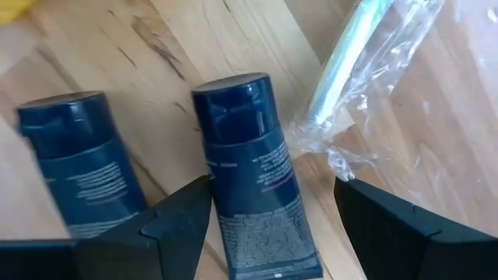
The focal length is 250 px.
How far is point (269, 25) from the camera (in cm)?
10.0
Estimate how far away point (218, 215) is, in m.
0.10
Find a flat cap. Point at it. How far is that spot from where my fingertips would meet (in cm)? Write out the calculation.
Where the fingertips would meet: pixel (278, 182), depth ~ 10.9 cm
Flat cap: pixel (237, 111), depth ~ 8.4 cm
Ahead = object depth - fingertip depth = 8.4 - 10.9 = -2.5 cm
Right of the fingertips ~ -1.6 cm
Down from the fingertips ~ -2.8 cm
Distance = sqrt(ahead**2 + right**2 + down**2) = sqrt((-2.5)**2 + (-1.6)**2 + (-2.8)**2) = 4.1 cm
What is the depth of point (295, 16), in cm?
9.9
